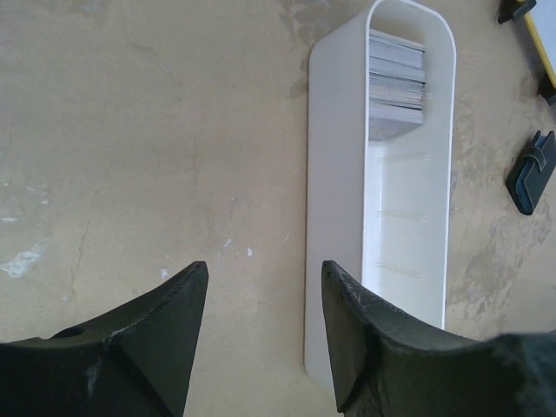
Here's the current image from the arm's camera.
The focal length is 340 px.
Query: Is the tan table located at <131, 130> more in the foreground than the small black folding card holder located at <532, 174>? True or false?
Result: true
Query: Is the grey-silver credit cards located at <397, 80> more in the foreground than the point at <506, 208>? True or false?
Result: true
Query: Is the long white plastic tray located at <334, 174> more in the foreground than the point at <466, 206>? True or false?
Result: true
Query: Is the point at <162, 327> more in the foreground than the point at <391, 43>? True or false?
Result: true
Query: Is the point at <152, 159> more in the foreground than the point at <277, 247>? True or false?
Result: true
